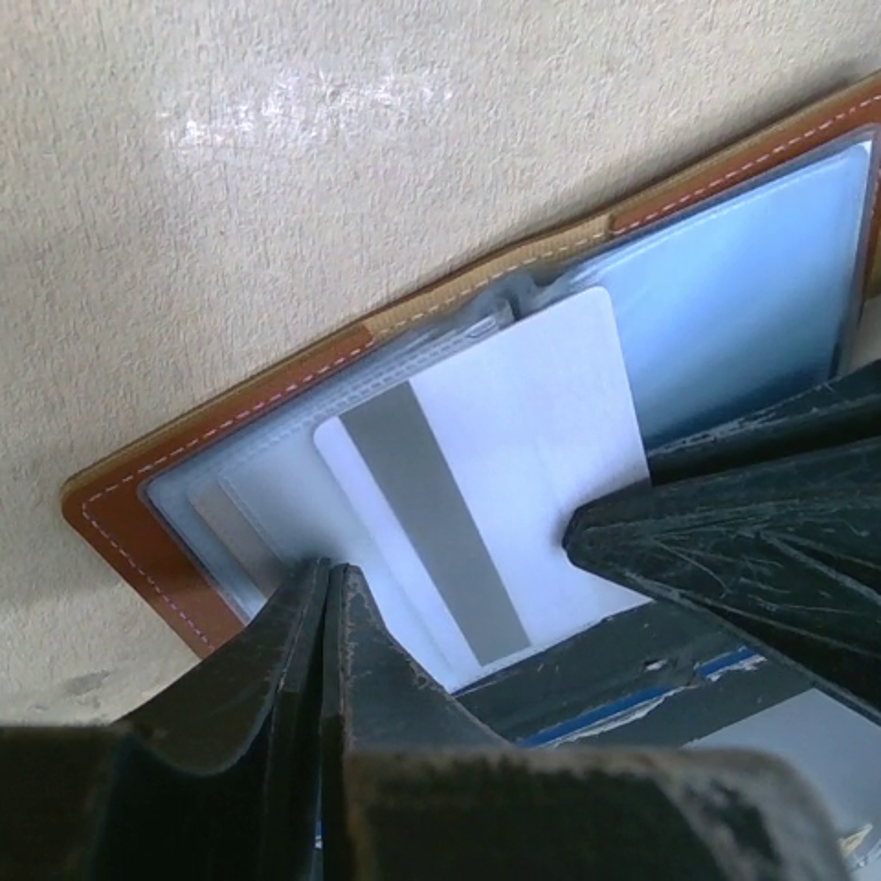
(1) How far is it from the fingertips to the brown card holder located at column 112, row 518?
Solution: Around 41 mm to the brown card holder.
